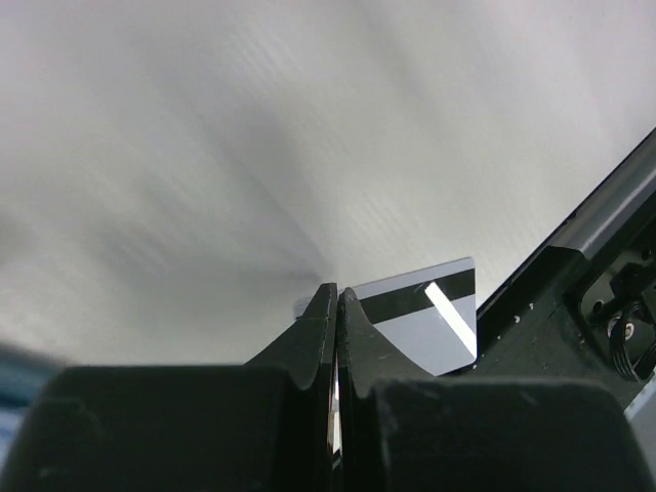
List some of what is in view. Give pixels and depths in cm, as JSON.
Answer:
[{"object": "thin flat card", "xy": [425, 313], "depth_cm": 17.9}]

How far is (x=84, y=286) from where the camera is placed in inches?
4.96

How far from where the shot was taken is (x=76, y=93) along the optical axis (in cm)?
11.4

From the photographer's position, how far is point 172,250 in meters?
0.133

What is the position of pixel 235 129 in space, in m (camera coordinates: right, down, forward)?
(-0.032, -0.039, 0.132)

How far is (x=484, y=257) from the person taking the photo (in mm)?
184

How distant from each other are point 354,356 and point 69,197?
9.8 centimetres

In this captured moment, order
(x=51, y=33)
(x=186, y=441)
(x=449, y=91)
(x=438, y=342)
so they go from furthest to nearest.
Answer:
(x=438, y=342)
(x=449, y=91)
(x=51, y=33)
(x=186, y=441)

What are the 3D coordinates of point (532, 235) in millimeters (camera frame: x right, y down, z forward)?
(96, -6, 192)

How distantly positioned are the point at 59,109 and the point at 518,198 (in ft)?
0.585

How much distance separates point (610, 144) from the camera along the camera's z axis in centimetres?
19.7

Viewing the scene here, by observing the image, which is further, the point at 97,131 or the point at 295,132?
the point at 295,132

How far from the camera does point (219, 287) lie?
142 millimetres

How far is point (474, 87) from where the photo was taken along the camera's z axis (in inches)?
6.35

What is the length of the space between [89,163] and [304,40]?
0.079 metres

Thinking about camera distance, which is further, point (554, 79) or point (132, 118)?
point (554, 79)

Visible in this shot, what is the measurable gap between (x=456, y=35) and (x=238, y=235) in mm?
113

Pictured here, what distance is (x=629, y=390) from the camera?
9.36 inches
